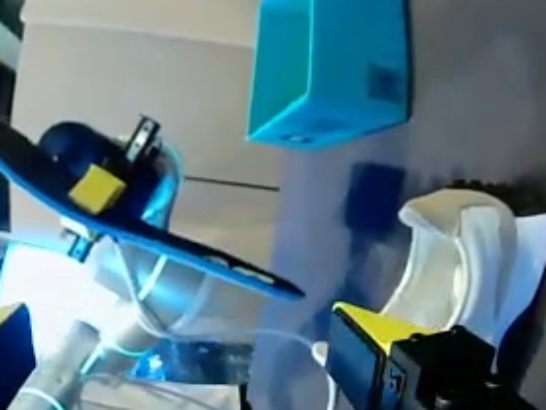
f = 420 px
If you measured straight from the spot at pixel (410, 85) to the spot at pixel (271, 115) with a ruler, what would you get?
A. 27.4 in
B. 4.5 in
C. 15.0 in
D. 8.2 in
C

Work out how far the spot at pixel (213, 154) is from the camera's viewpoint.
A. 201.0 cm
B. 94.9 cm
A

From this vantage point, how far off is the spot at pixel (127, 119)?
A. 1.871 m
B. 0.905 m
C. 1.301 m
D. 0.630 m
A

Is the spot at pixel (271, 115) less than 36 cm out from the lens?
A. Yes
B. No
B

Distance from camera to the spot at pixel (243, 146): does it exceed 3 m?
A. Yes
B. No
B

